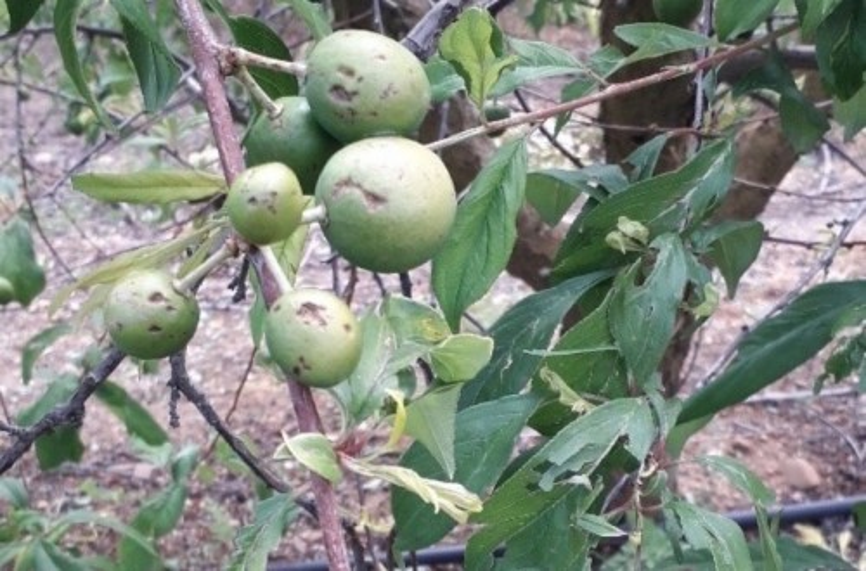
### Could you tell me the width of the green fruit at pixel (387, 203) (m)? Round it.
0.03 meters.

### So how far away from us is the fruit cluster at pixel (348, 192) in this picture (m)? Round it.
0.40 meters.

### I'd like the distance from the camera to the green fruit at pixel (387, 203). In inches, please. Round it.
16 inches.

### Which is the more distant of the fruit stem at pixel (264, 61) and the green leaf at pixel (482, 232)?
The green leaf.

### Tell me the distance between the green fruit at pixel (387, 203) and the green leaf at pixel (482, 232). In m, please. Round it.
0.13 meters.

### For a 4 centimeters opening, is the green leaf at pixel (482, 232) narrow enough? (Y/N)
Y.

